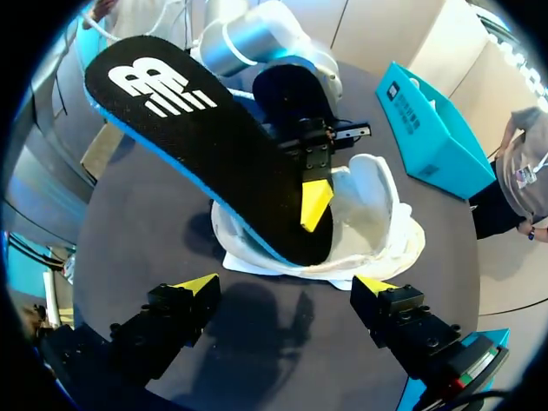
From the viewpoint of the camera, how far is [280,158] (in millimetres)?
127

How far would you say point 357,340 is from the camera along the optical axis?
185 mm

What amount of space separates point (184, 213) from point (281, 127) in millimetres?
174

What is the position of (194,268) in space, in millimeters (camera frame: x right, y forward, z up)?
(-104, 211, -79)

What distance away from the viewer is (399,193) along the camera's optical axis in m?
0.293

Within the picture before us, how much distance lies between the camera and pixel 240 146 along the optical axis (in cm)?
9.8

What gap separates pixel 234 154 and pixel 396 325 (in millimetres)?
110

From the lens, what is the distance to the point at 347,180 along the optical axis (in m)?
0.159

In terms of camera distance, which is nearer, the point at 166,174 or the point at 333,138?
the point at 333,138

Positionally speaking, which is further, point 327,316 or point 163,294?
point 327,316

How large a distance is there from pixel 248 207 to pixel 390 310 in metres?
0.086

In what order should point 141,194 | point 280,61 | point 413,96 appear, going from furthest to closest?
point 413,96, point 141,194, point 280,61

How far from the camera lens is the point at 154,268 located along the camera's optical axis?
202mm

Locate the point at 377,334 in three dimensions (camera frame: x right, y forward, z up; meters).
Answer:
(0.047, 0.059, -0.060)

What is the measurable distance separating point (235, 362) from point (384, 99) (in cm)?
69.0

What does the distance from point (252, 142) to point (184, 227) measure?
0.591 ft

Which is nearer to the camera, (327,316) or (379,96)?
(327,316)

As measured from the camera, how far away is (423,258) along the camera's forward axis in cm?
24.2

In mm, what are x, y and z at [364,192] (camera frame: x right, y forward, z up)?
(81, 151, 12)

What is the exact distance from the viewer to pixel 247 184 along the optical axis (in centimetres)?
10.1

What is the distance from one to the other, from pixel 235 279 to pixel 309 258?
0.112 metres

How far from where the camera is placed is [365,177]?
13.9 centimetres

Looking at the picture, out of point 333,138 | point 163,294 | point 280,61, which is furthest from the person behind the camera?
point 333,138
